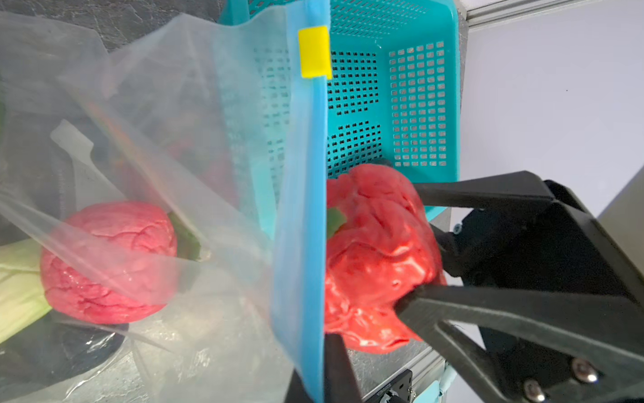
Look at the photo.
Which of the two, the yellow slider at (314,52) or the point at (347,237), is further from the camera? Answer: The point at (347,237).
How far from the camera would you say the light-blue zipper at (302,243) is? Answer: About 0.080 m.
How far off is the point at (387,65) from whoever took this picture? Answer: About 0.463 m.
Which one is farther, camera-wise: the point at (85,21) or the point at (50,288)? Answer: The point at (85,21).
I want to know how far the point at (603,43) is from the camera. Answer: About 0.581 m.
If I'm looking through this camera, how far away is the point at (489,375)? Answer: About 0.126 m.
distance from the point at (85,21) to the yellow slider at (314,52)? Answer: About 0.225 m.
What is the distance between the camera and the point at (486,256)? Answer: About 0.171 m.
